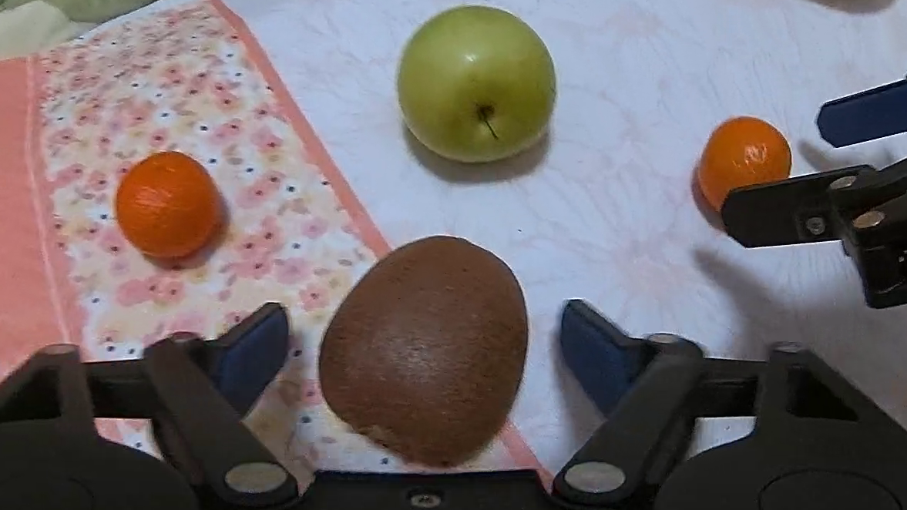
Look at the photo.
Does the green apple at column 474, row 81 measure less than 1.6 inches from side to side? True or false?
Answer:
false
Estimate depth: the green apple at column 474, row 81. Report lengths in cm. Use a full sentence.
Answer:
Seen from the camera, the green apple at column 474, row 81 lies at a depth of 17.5 centimetres.
